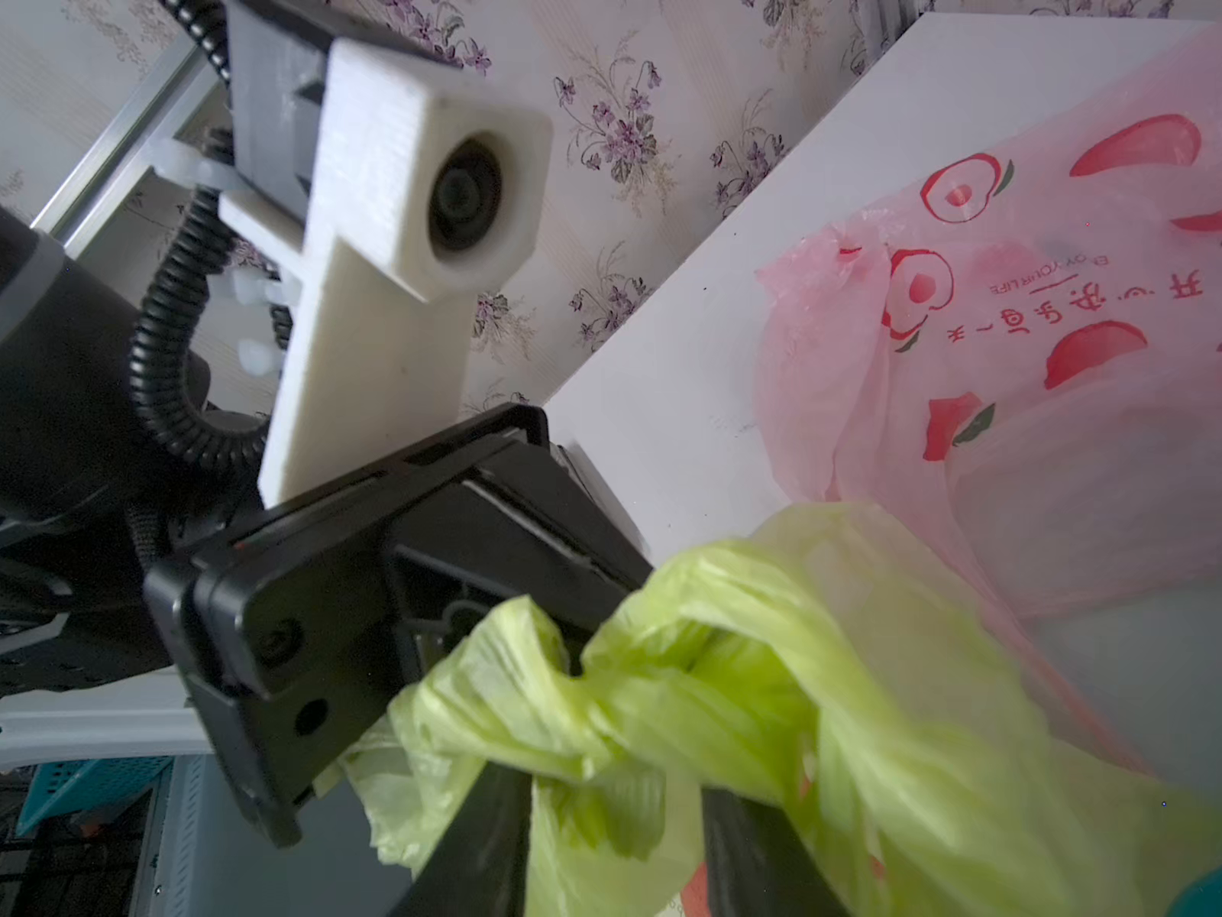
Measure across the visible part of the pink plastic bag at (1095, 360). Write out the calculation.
Real span ≈ 29.5 cm
Endpoints: (1006, 141), (1185, 579)
Span in the image = √((1185 - 1006)² + (579 - 141)²) = 473 px
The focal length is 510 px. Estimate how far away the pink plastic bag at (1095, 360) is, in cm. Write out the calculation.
Depth = focal length · real span / span in the image = 510 · 29.5 / 473 = 31.8 cm
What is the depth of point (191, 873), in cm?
57.1
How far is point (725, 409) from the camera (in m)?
0.454
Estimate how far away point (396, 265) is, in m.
0.075
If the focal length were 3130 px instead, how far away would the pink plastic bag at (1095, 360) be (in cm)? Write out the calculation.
Depth = focal length · real span / span in the image = 3130 · 29.5 / 473 = 195.2 cm
